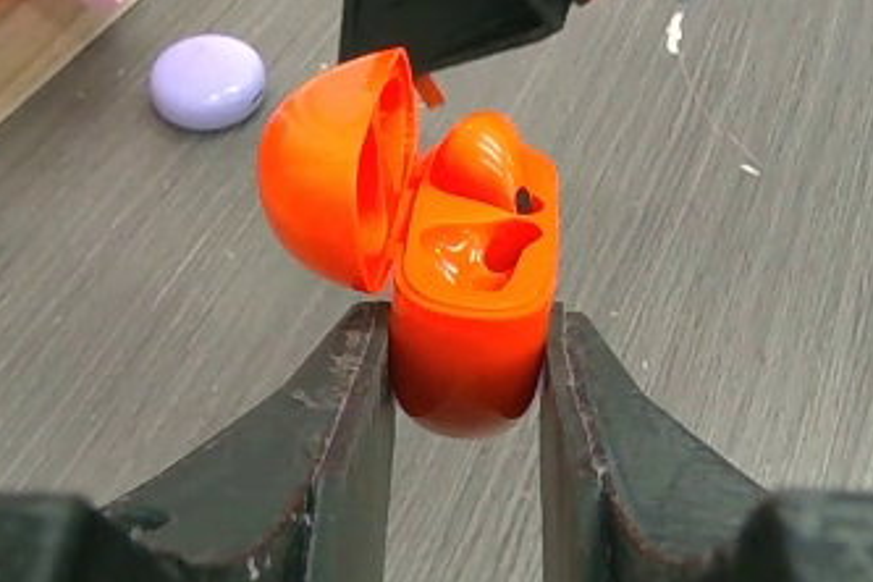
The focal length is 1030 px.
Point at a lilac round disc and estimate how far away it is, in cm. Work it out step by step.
Pixel: (205, 77)
Edge pixels: (150, 82), (266, 82)
Apparent span = 266 - 150 = 116 px
Physical span ≈ 4.8 cm
Depth = focal length · physical span / apparent span = 1030 · 4.8 / 116 = 42.6 cm
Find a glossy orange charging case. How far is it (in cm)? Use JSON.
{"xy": [457, 226], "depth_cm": 13.6}
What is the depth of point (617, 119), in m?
0.450
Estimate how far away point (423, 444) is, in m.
0.344
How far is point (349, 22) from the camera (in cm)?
28.3
